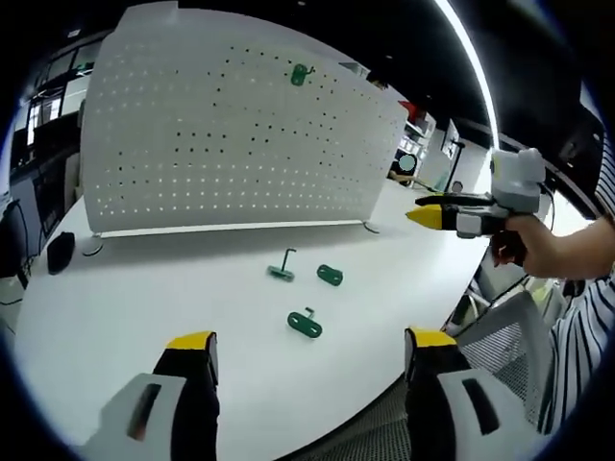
deeper object, point (150, 191) vs point (350, 198): point (350, 198)
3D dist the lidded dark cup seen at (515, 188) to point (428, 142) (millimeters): no lidded dark cup visible
the small hook seen at (305, 324) depth estimate (millimeters): 228
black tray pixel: not in view
camera-to-flat oval plate seen at (330, 276) distance (millimeters): 327
